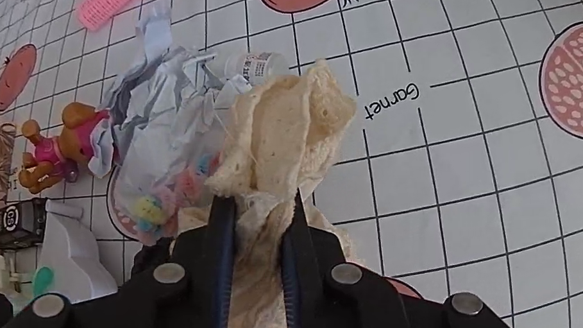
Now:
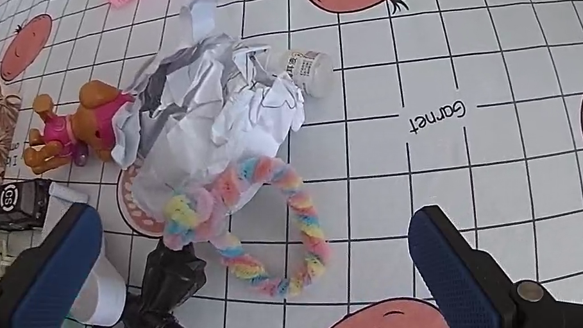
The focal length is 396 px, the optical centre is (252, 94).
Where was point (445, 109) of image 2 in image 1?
[398, 93]
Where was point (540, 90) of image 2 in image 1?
[495, 64]
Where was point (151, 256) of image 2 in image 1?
[137, 256]
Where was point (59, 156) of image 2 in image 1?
[52, 175]
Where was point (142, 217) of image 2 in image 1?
[130, 223]
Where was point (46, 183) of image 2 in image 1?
[42, 201]
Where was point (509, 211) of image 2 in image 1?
[470, 185]
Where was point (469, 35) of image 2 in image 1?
[419, 18]
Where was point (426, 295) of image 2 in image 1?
[394, 273]
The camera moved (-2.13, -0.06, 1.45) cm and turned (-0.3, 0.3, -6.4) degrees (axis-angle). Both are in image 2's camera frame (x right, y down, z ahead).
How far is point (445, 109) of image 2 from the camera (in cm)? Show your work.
Match in image 1: (398, 93)
Lens distortion: too large to triangulate
Depth ≈ 17.5 cm
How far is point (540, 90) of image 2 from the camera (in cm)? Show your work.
Match in image 1: (495, 64)
Lens distortion: too large to triangulate
Depth ≈ 15.9 cm
